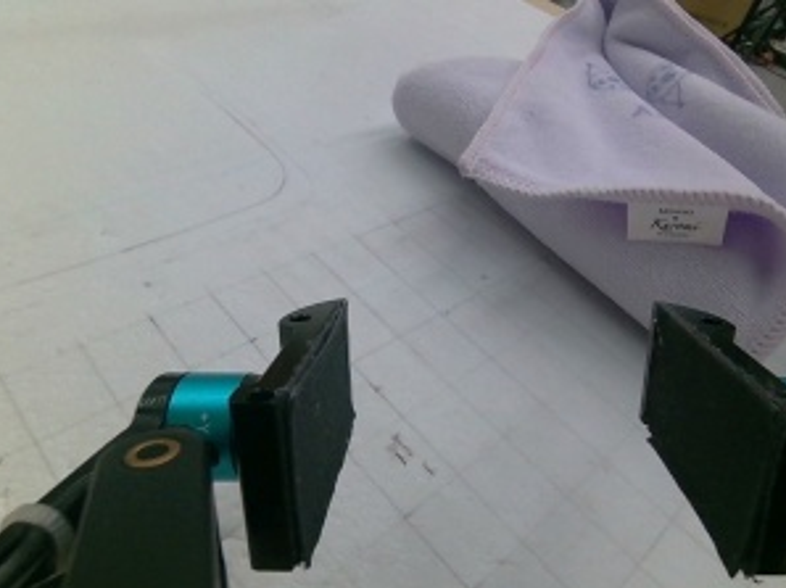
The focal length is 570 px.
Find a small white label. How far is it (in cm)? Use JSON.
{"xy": [676, 222], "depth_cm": 18.6}
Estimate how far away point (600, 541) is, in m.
0.15
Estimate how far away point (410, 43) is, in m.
0.37
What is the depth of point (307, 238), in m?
0.21
